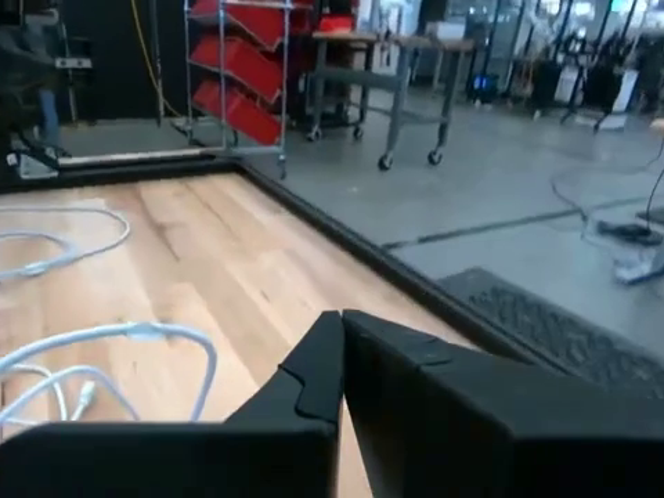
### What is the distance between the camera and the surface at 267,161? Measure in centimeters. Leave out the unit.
346.1

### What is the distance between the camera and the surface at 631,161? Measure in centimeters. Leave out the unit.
453.2

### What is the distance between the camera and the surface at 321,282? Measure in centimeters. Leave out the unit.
45.6

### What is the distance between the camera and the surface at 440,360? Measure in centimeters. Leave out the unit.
6.9

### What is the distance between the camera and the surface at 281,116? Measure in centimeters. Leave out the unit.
317.4

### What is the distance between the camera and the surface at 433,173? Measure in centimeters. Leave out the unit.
360.8

